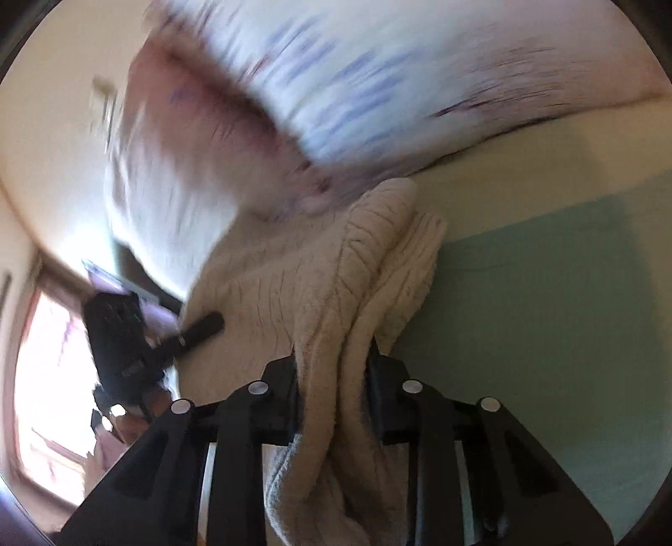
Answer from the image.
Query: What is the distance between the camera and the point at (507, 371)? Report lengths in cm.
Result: 9.2
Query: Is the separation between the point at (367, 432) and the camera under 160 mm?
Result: yes
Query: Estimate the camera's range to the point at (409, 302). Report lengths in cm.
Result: 11.4
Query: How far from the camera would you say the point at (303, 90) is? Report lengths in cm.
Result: 15.9
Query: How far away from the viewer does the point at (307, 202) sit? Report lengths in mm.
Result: 250
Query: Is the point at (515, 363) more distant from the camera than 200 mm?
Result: no
